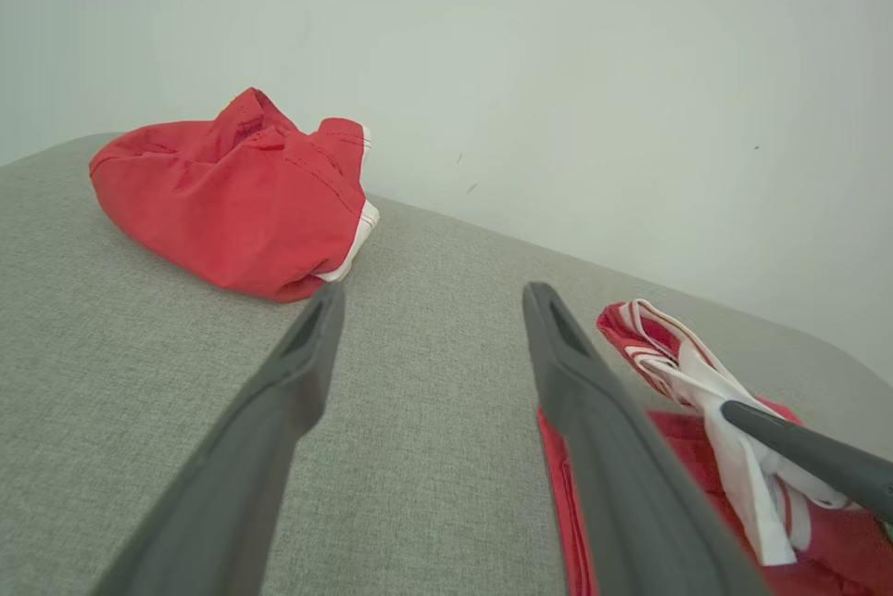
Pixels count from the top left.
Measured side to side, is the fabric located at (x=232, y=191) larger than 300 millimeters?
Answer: No.
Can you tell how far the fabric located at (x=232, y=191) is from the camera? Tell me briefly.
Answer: The fabric located at (x=232, y=191) lies at roughly 0.292 meters from the camera.
